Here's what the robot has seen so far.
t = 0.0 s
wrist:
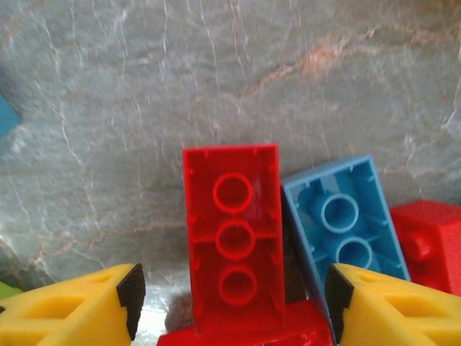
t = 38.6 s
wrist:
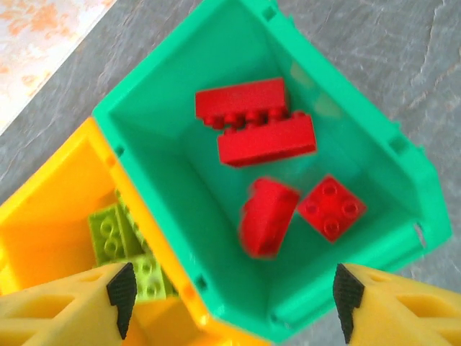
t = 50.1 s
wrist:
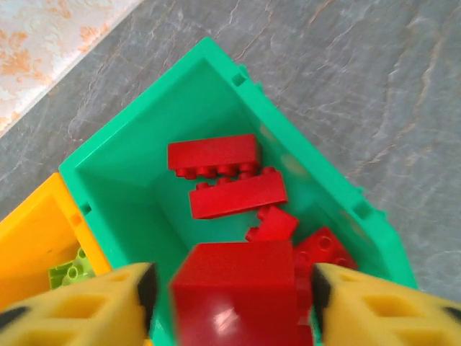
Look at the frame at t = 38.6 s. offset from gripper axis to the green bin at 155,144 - 0.06 m to the left and 0.00 m up
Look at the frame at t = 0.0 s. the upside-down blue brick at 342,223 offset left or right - 0.04 m to the right
